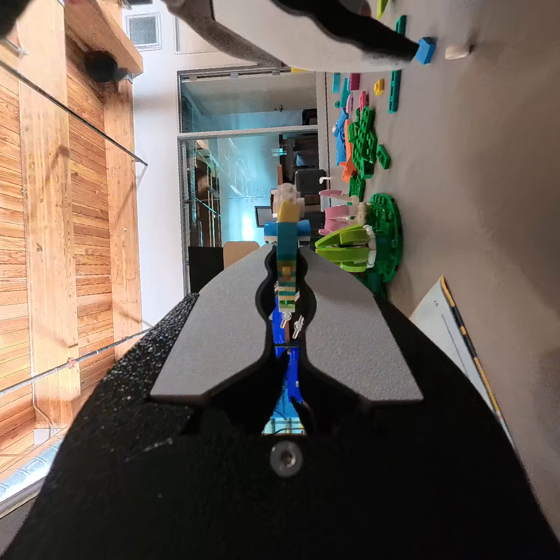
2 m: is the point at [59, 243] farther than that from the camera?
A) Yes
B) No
A
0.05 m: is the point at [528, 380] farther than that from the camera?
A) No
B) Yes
B
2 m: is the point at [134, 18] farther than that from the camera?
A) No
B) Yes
B
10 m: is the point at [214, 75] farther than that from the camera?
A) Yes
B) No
B
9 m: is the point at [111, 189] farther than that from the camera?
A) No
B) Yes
A
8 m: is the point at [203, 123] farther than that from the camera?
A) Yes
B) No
B
